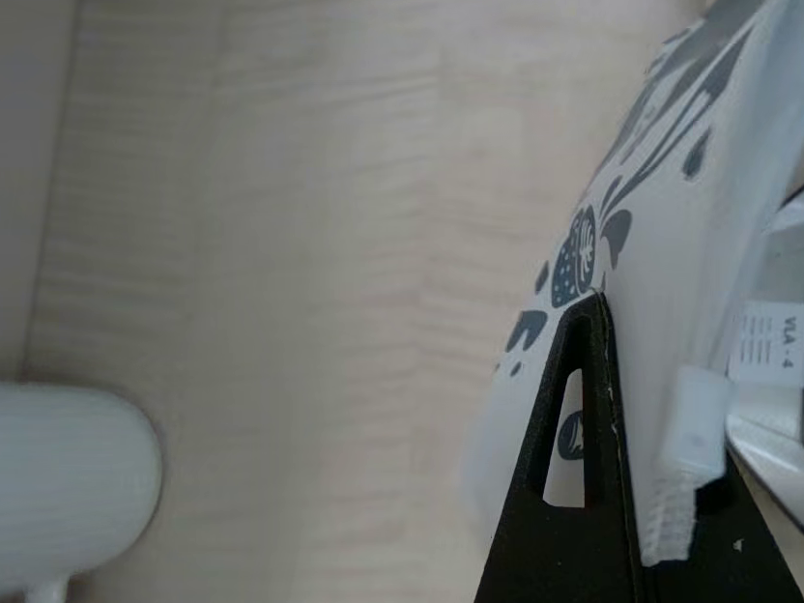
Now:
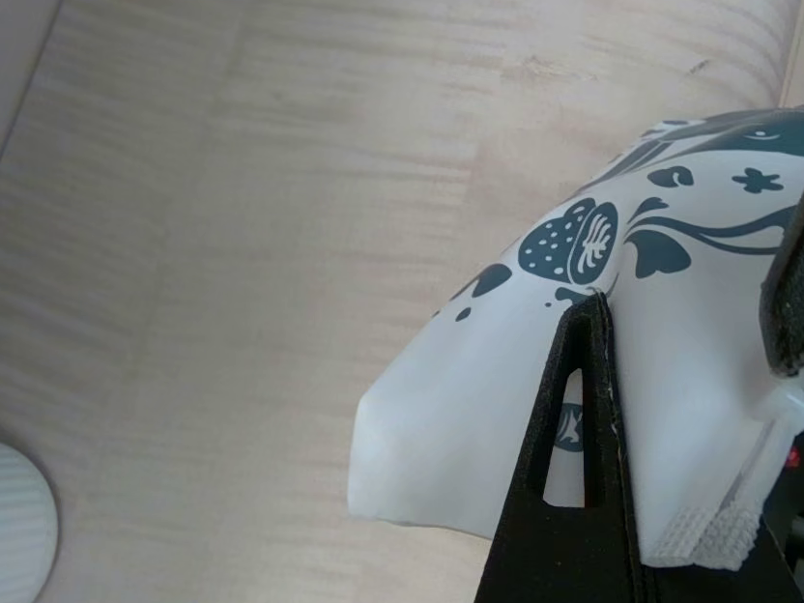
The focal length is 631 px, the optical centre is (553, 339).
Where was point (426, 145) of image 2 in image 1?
[397, 65]
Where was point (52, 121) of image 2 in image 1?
[88, 127]
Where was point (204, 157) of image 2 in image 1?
[215, 124]
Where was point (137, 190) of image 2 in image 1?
[167, 166]
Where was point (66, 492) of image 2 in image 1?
[159, 424]
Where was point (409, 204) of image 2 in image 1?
[392, 118]
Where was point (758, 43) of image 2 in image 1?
out of view
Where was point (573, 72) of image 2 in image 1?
out of view
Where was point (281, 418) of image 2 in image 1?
[321, 323]
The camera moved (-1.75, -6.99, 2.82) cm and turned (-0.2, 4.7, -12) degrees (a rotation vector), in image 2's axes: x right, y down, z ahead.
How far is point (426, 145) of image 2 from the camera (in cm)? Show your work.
Match in image 1: (397, 65)
Lens distortion: small
Corrected for the turn = (397, 65) rotated by (0.2, -4.7, 12) degrees = (404, 24)
Parallax in y = 24 - 145 = -121 px
Pixels from centre = 24 - 339 = -315 px
Depth = (focal length * move down - pixels from centre * move ahead) / parallax = (631 * (-6.99) - (-315) * 2.82) / (-121) = (-4410.69 - (-888.3)) / (-121) = -3522.39 / (-121) = 29.1 cm
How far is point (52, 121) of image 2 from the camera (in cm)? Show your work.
Match in image 1: (88, 127)
Lens distortion: small
Corrected for the turn = (88, 127) rotated by (0.2, -4.7, 12) degrees = (62, 7)
Parallax in y = 7 - 121 = -114 px
Pixels from centre = 7 - 339 = -332 px
Depth = (focal length * move down - pixels from centre * move ahead) / parallax = (631 * (-6.99) - (-332) * 2.82) / (-114) = (-4410.69 - (-936.24)) / (-114) = -3474.45 / (-114) = 30.5 cm
